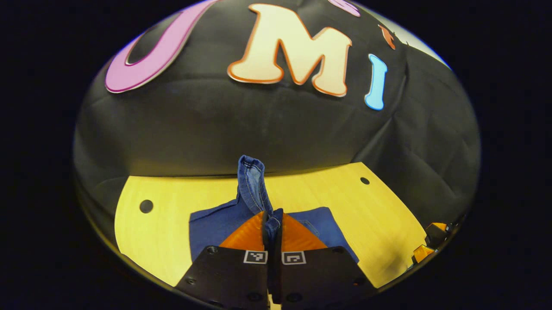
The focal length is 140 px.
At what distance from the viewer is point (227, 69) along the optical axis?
0.208 m

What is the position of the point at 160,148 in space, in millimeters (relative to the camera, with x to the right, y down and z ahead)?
(-315, -26, 282)

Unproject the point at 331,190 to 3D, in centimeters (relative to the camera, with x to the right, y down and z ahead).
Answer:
(20.2, 13.9, 45.6)

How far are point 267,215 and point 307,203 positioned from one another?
0.306 metres

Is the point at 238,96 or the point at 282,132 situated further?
the point at 282,132

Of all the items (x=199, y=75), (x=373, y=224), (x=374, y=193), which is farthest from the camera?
(x=374, y=193)

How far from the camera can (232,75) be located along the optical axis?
222 millimetres

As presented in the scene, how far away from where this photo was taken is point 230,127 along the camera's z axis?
0.312 metres

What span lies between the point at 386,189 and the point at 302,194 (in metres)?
0.454

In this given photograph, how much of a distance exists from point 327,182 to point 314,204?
13.4 cm

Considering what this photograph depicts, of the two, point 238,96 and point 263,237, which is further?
point 238,96

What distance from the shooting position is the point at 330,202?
0.408 meters

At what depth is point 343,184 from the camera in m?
0.489

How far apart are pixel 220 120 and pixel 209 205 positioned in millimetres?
260

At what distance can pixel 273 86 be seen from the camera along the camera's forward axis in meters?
0.266

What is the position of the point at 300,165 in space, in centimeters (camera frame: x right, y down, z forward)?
(9.4, 3.6, 50.5)

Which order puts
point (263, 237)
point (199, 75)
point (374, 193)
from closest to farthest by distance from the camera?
point (263, 237)
point (199, 75)
point (374, 193)

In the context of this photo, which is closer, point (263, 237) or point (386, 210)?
point (263, 237)

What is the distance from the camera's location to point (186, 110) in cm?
24.1

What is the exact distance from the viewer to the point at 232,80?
231 millimetres

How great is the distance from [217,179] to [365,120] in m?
0.586

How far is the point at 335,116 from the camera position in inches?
14.95

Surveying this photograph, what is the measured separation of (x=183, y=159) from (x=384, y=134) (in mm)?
848
